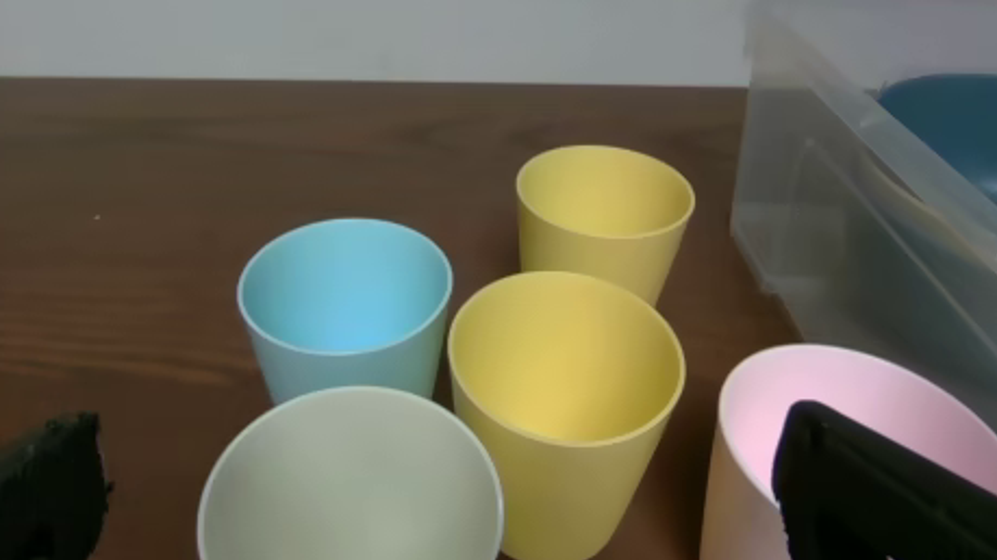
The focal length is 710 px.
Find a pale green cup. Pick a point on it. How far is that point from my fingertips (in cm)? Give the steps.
Where the fingertips would meet: at (419, 444), depth ≈ 9.5 cm
Pale green cup: at (352, 498), depth ≈ 21.9 cm
Ahead = object depth - fingertip depth = 21.9 - 9.5 = 12.4 cm
Right of the fingertips ≈ -2.2 cm
Down from the fingertips ≈ 6.1 cm
Straight-line distance = √(ahead² + right² + down²) = √(12.4² + (-2.2)² + 6.1²) = 14.0 cm
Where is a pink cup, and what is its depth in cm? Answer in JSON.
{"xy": [904, 417], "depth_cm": 21.6}
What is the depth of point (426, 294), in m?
0.273
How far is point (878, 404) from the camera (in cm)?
22.1
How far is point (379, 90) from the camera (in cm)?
59.4
